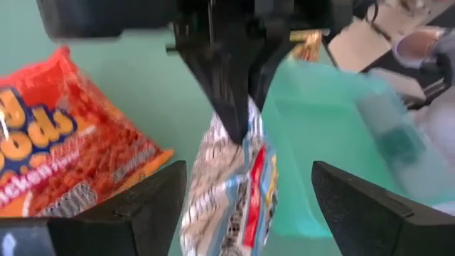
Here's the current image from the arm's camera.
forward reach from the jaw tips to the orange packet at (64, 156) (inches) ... 1.2
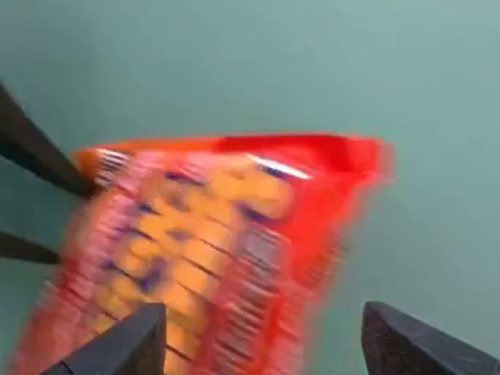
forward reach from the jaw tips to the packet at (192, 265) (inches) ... 1.5
